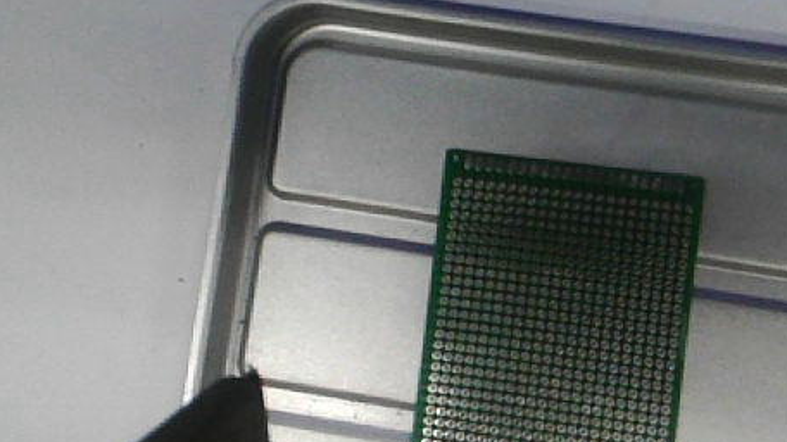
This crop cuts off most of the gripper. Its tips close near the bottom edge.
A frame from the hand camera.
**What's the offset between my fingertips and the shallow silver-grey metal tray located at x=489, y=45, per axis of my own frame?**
Left by 0.4 inches, then up by 1.4 inches, then forward by 4.0 inches.

